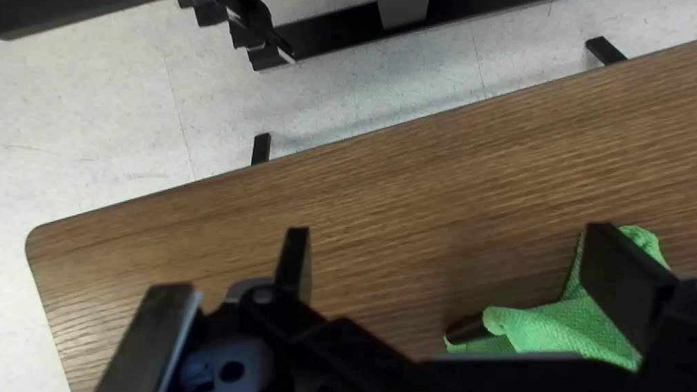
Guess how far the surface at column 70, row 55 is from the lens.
Approx. 44.4 inches.
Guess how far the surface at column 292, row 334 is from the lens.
Approx. 4.1 inches.
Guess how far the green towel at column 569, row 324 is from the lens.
Approx. 11.1 inches.
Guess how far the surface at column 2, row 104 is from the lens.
Approx. 45.7 inches.
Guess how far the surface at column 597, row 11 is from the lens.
Approx. 37.9 inches.
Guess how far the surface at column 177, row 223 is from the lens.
Approx. 12.6 inches.
